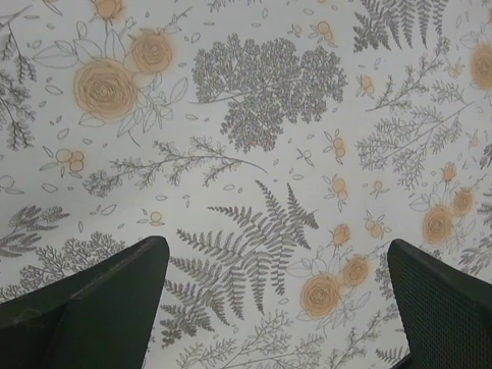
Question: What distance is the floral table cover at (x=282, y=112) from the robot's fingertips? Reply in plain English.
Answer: Measured at the fingertips, my distance to the floral table cover at (x=282, y=112) is 193 mm.

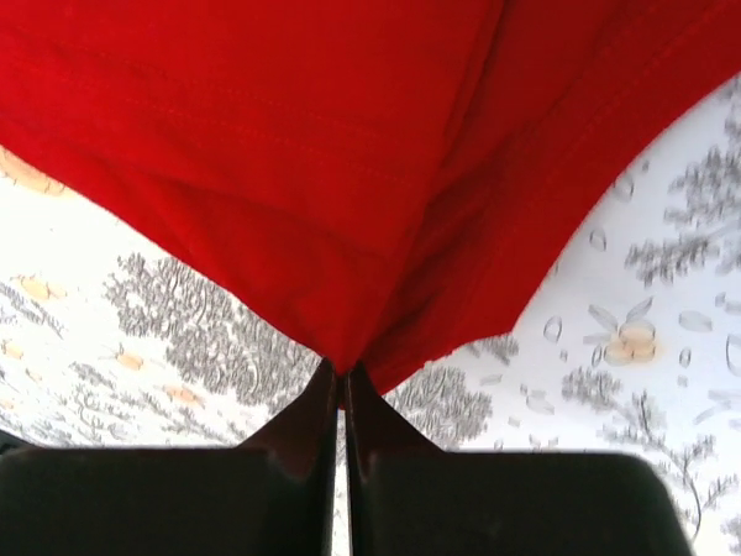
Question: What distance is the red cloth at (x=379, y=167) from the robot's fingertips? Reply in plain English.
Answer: Measured at the fingertips, my distance to the red cloth at (x=379, y=167) is 61 mm.

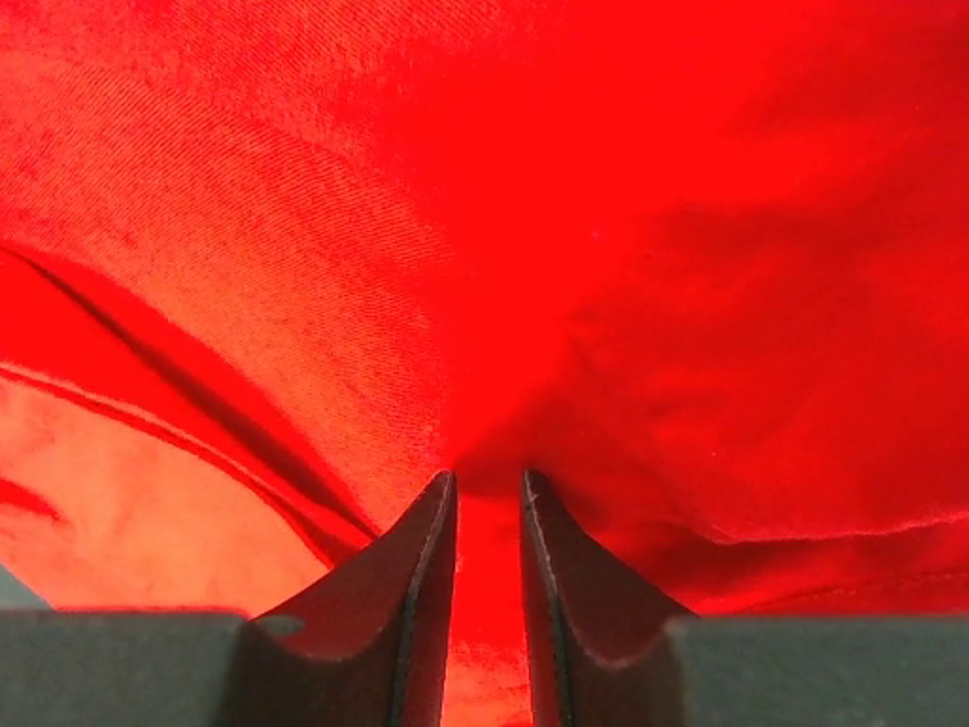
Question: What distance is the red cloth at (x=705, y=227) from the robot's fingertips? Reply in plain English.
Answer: Measured at the fingertips, my distance to the red cloth at (x=705, y=227) is 71 mm.

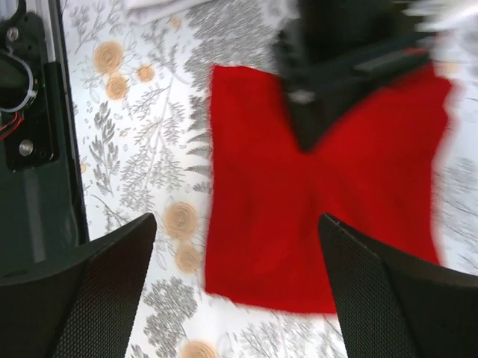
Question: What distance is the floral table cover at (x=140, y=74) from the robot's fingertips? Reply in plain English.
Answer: Measured at the fingertips, my distance to the floral table cover at (x=140, y=74) is 263 mm.

